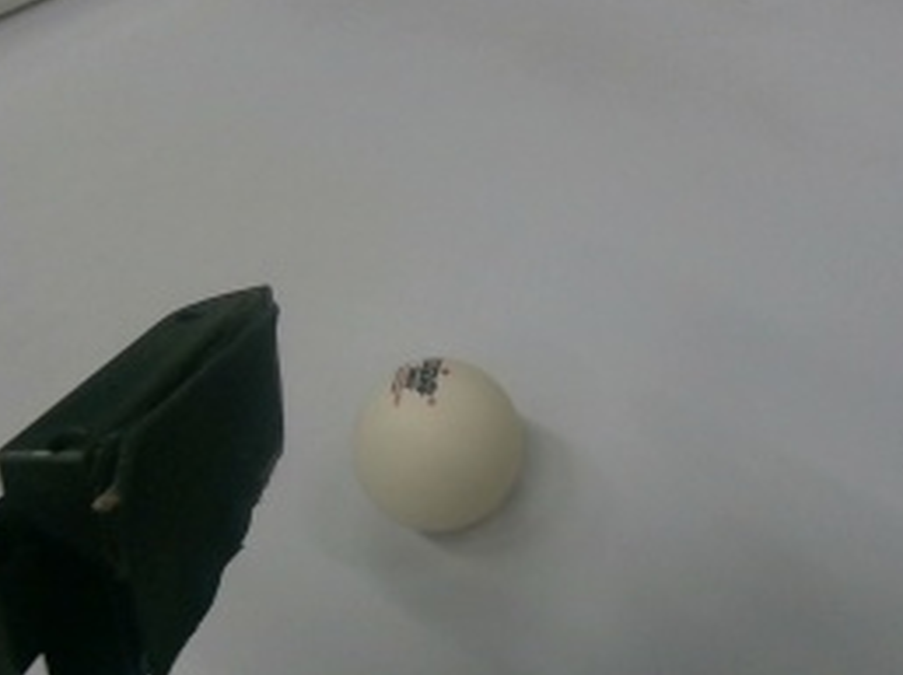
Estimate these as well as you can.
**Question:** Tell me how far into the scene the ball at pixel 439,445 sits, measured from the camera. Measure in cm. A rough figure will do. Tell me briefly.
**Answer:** The depth of the ball at pixel 439,445 is 16 cm.

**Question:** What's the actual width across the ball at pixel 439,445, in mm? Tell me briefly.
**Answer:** The ball at pixel 439,445 measures 37 mm across.

